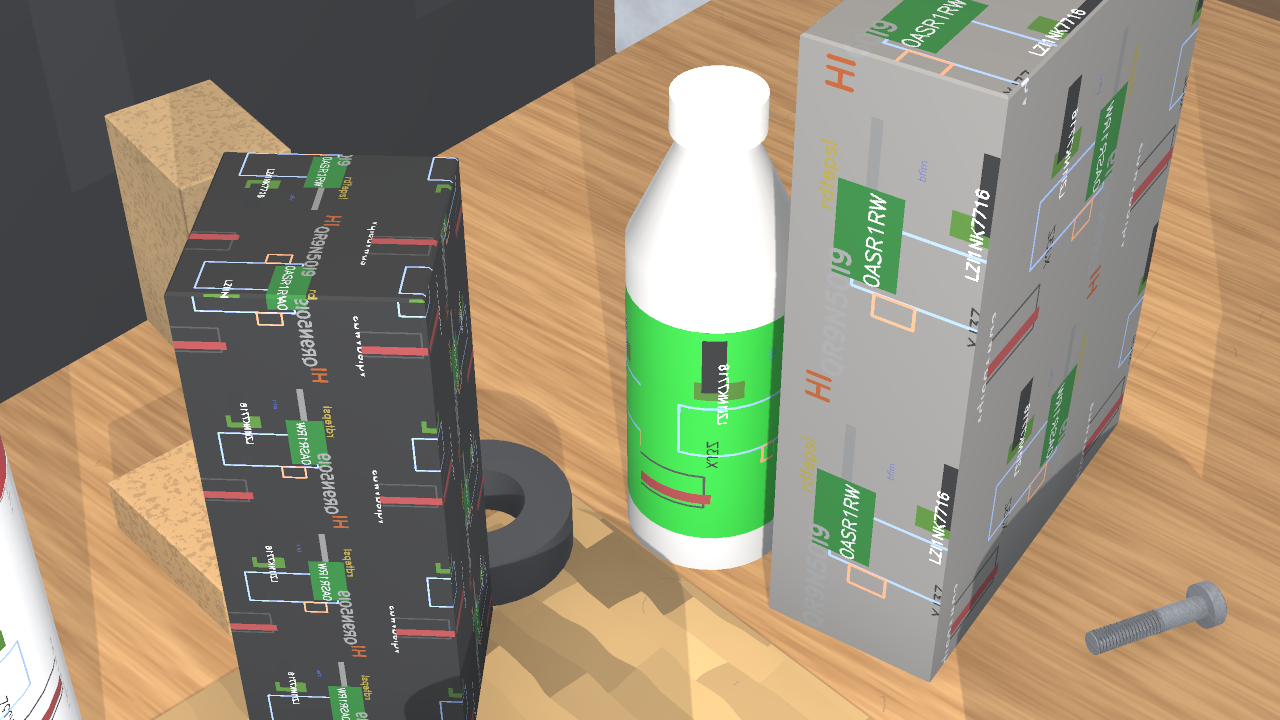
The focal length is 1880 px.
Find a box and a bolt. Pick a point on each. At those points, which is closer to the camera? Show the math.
Box: at (339, 432), depth ≈ 49.1 cm
Bolt: at (1163, 619), depth ≈ 60.8 cm
Depths: 49.1 < 60.8
Closer: box
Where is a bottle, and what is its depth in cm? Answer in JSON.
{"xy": [707, 328], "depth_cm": 57.7}
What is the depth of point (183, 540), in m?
0.62
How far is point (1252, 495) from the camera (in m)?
0.67
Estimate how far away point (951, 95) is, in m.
0.48
